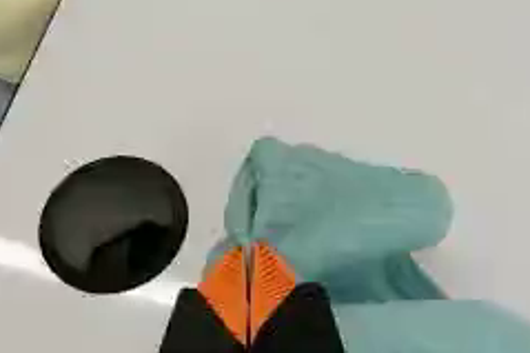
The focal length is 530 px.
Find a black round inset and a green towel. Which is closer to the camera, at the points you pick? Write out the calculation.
Black round inset: at (118, 214), depth: about 32.2 cm
Green towel: at (409, 334), depth: about 19.2 cm
Depths: 19.2 < 32.2
Answer: green towel
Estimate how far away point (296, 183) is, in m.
0.211
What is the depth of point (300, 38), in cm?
38.4
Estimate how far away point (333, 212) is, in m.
0.205
